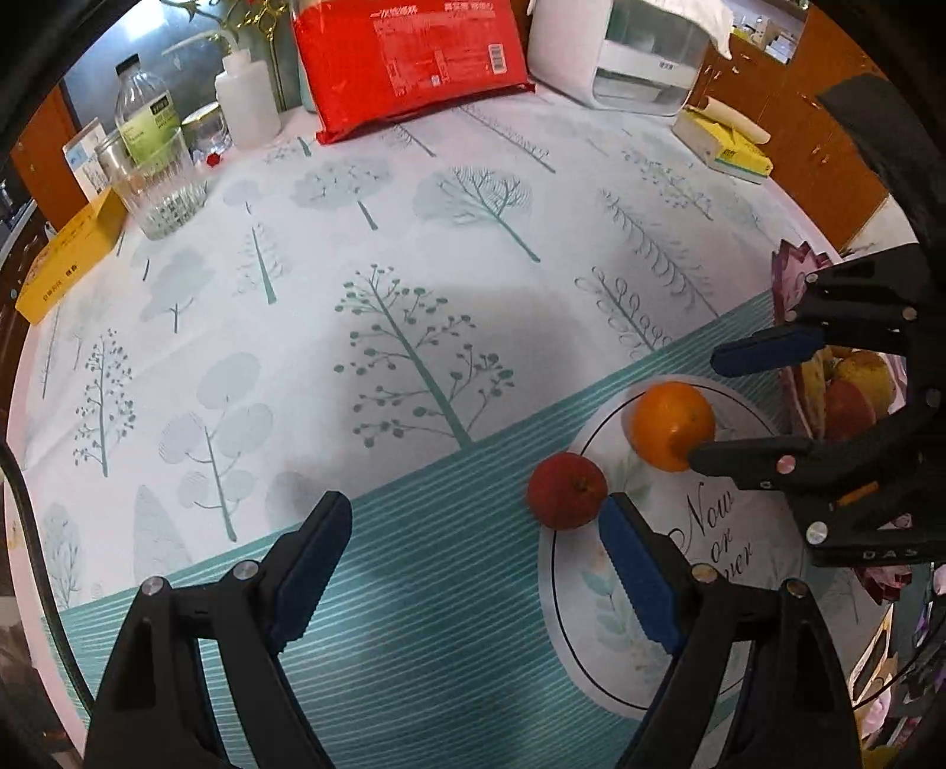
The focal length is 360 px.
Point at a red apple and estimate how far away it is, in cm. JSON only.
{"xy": [566, 492], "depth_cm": 13.8}
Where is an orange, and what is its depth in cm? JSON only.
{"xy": [671, 420], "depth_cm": 14.8}
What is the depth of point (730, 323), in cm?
21.9
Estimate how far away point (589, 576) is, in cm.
15.0
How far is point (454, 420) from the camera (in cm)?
17.6
